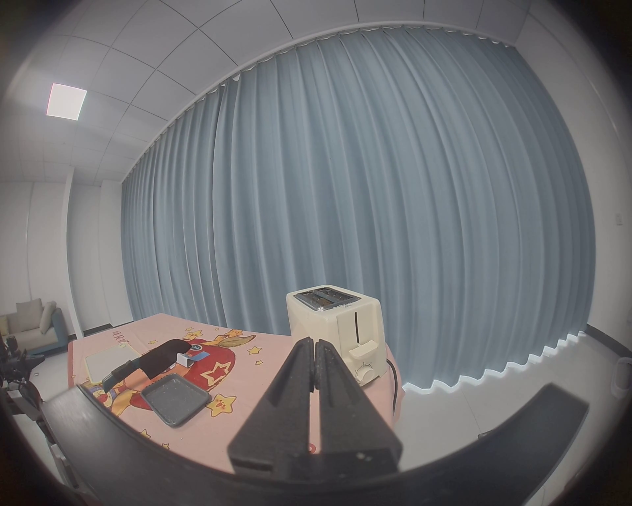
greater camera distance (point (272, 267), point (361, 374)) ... point (272, 267)
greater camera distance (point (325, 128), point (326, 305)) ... point (325, 128)
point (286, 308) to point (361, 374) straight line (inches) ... 34.4
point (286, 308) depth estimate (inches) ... 41.6
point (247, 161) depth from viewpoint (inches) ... 43.3
